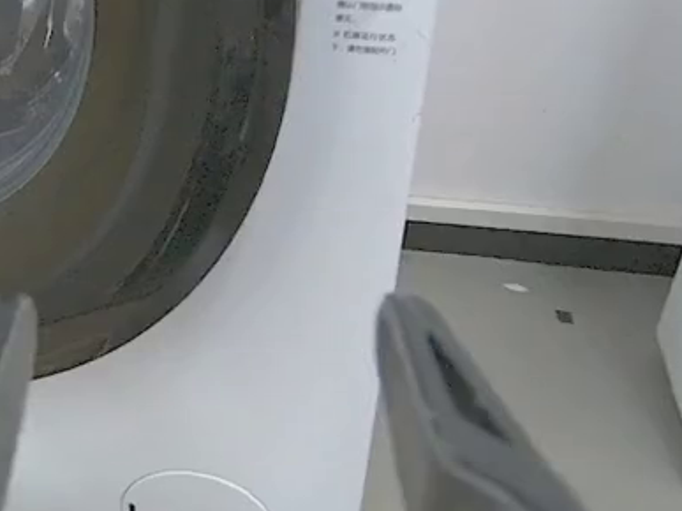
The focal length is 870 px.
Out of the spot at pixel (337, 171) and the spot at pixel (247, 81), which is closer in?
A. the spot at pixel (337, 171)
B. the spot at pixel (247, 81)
B
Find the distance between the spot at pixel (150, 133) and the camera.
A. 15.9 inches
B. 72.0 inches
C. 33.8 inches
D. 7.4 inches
A
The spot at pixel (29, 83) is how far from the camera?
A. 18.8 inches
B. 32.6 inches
A
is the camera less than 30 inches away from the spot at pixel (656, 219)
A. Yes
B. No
B
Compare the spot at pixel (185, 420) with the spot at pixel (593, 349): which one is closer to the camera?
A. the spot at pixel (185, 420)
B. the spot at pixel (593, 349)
A
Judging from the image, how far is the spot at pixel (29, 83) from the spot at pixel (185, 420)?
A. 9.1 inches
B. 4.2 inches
A
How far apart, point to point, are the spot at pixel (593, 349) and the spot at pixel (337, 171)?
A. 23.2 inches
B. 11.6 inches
A
